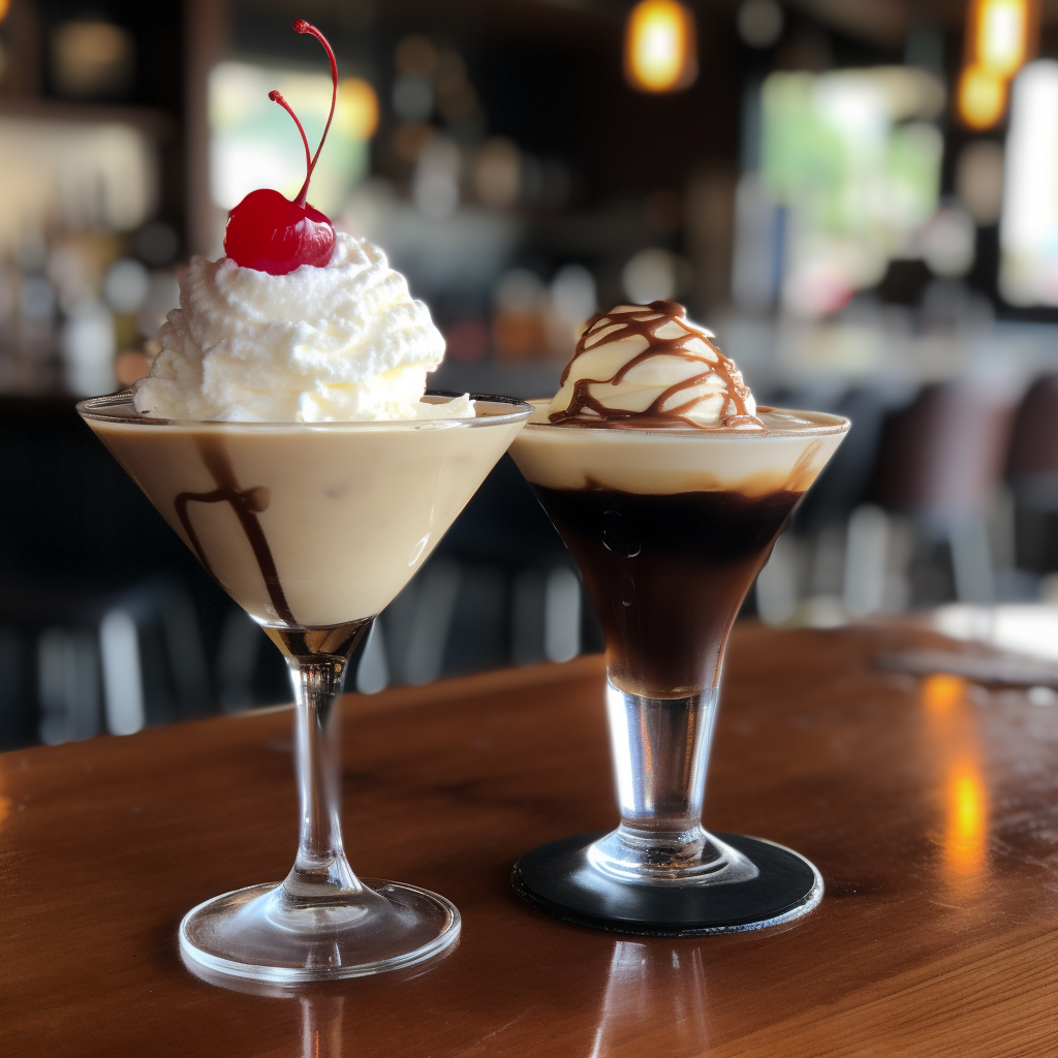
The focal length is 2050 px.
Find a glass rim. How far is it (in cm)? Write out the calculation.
Pixel: (125, 402)
Edges: (78, 411), (528, 414)
Size in the image = √((528 − 78)² + (414 − 411)²) = 450 px
Actual size ≈ 11.5 cm
Depth = focal length × actual size ÷ size in the image = 2050 × 11.5 ÷ 450 = 52.4 cm
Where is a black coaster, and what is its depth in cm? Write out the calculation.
Pixel: (663, 902)
Edges: (516, 888), (822, 894)
Size in the image = √((822 − 516)² + (894 − 888)²) = 306 px
Actual size ≈ 8.3 cm
Depth = focal length × actual size ÷ size in the image = 2050 × 8.3 ÷ 306 = 55.6 cm
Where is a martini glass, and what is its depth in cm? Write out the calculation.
Pixel: (314, 609)
Edges: (306, 427), (322, 976)
Size in the image = √((322 − 306)² + (976 − 427)²) = 549 px
Actual size ≈ 14.2 cm
Depth = focal length × actual size ÷ size in the image = 2050 × 14.2 ÷ 549 = 53.0 cm
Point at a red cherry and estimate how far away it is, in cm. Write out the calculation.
Pixel: (279, 217)
Edges: (269, 272), (323, 37)
Size in the image = √((323 − 269)² + (272 − 37)²) = 241 px
Actual size ≈ 6.2 cm
Depth = focal length × actual size ÷ size in the image = 2050 × 6.2 ÷ 241 = 52.7 cm
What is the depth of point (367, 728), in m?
0.721
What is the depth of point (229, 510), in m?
0.520
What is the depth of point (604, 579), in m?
0.583
